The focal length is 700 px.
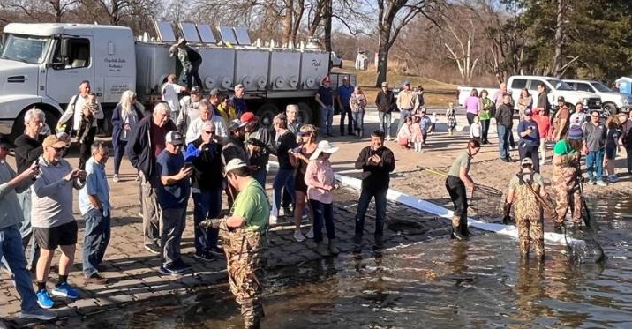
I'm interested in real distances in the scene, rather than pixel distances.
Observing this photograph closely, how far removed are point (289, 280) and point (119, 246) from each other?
230 centimetres

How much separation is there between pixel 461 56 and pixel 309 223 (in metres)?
69.1

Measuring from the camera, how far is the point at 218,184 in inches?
359

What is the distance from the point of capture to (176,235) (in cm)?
858

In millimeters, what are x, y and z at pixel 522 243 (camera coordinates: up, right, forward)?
(-1119, 2944, 9904)

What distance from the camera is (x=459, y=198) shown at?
10990 millimetres

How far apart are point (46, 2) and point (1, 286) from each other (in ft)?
155

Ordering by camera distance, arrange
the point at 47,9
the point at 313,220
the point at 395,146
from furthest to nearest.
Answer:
the point at 47,9 > the point at 395,146 > the point at 313,220

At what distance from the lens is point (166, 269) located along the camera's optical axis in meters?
8.59

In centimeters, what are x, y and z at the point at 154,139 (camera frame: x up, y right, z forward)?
(32, -208, 921)

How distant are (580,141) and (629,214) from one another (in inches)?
85.5

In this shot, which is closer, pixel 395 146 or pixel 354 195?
pixel 354 195

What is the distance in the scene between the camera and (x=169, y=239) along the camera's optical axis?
8552 mm

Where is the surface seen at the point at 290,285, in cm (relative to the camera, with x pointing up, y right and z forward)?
(-148, -30, 870)

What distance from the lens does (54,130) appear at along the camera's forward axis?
49.6ft

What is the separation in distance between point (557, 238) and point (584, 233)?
1.96 ft

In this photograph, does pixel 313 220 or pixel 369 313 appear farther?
pixel 313 220

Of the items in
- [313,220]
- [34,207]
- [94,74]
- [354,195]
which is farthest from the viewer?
[94,74]

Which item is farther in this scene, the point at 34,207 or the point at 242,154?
the point at 242,154

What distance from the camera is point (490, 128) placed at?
2340cm

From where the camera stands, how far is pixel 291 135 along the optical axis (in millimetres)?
10464

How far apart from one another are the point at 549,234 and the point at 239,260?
6.47 metres

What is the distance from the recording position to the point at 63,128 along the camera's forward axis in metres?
12.3
